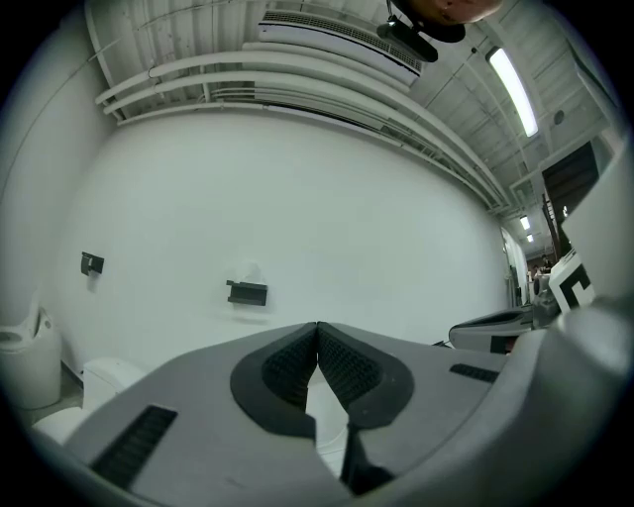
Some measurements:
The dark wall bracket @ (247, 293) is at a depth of 627 mm.
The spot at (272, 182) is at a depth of 837 mm.
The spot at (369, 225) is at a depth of 930 mm.
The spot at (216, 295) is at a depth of 611 mm.
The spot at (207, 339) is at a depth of 545 mm.
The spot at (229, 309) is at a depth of 611 mm.
